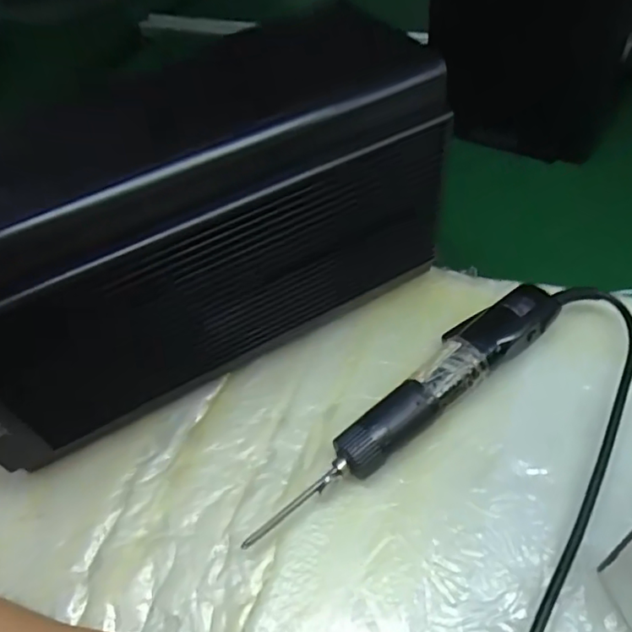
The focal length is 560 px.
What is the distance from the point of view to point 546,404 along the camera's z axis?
396 millimetres

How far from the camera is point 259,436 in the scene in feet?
1.363

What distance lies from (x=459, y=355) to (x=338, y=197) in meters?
0.137

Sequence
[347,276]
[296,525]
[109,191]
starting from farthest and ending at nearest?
[347,276], [296,525], [109,191]

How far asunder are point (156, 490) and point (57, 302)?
0.162 m

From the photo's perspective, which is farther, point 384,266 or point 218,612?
point 384,266

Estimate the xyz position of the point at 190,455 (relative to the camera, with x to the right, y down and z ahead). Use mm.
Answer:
(-92, 102, 412)

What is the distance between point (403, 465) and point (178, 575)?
0.530 feet

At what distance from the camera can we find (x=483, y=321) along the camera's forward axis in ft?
1.369

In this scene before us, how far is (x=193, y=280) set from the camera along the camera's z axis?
345mm

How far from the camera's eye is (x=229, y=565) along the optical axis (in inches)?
14.03

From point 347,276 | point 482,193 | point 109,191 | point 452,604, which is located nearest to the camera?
point 109,191

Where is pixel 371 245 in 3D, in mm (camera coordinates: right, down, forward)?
(40, -50, 402)

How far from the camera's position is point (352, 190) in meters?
0.363

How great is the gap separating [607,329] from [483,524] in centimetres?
18.5

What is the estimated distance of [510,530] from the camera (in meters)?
0.353

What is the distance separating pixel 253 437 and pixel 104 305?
15.3cm

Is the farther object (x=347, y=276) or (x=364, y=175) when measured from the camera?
(x=347, y=276)

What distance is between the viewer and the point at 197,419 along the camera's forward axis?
43.0 centimetres

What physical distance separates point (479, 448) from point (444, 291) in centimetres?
14.3

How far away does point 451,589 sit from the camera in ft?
1.094

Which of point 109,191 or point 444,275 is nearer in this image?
point 109,191

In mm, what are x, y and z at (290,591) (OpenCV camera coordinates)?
(-16, 167, 341)
